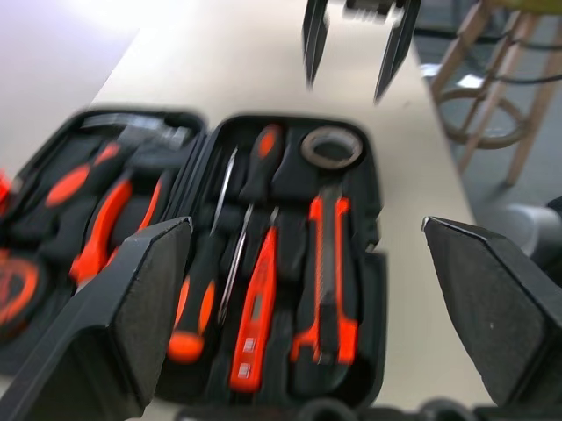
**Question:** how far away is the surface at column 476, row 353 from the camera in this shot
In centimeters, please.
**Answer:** About 7.7 cm

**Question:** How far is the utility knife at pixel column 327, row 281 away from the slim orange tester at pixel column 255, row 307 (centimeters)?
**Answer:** About 4.7 cm

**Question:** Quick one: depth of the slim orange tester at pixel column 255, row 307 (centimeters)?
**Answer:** About 20.7 cm

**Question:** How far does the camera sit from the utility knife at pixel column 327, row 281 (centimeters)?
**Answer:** About 21.6 cm

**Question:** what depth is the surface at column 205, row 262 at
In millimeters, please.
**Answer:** About 224 mm

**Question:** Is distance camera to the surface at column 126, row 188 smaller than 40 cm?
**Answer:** Yes

